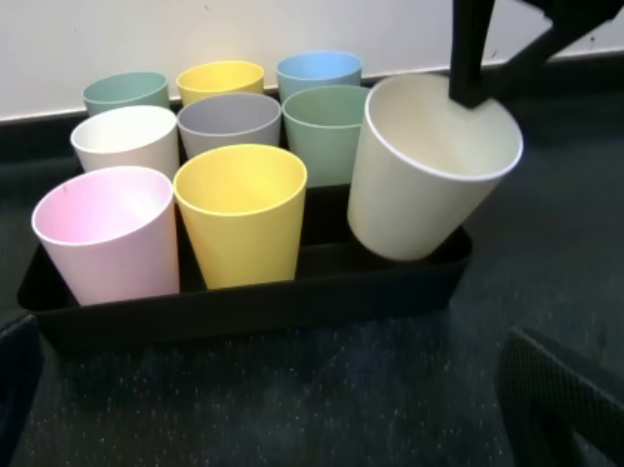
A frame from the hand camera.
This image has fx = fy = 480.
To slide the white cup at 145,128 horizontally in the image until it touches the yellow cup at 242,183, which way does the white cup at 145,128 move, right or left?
Right
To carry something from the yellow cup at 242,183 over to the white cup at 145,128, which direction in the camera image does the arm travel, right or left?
Left
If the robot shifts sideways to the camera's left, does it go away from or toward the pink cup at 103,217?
Toward
